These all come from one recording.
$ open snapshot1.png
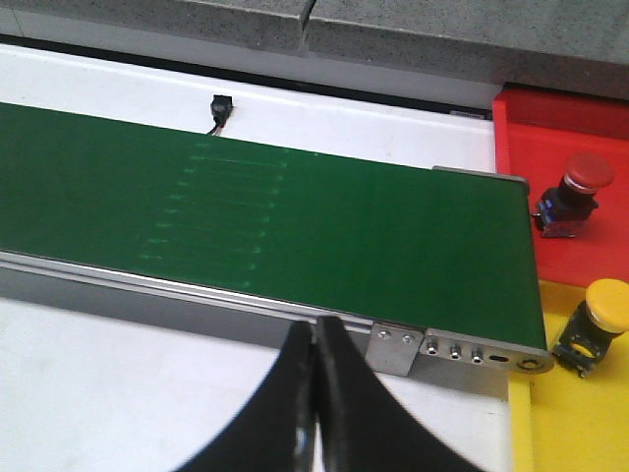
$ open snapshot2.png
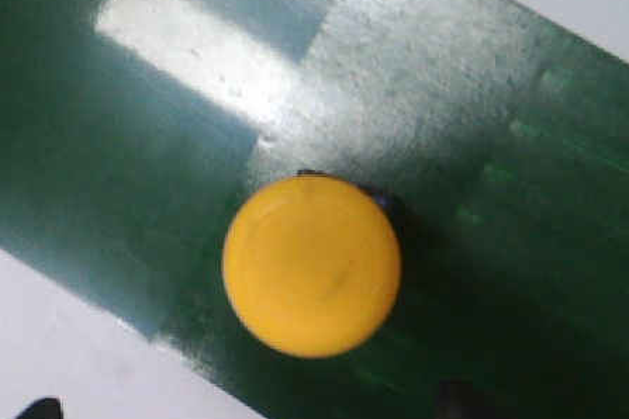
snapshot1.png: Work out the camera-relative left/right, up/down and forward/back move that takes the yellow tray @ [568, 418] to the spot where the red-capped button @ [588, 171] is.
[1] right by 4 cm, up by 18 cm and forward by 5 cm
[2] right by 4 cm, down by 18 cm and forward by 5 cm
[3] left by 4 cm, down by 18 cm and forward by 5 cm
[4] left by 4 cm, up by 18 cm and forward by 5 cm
1
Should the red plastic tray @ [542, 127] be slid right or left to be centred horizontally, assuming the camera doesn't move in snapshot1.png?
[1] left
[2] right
1
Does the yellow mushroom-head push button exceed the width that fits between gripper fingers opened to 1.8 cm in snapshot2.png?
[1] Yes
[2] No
1
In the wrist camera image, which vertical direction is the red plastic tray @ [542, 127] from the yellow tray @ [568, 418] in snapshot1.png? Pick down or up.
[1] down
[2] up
2
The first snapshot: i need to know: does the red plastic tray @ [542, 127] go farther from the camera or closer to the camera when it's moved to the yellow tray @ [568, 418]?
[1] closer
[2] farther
1
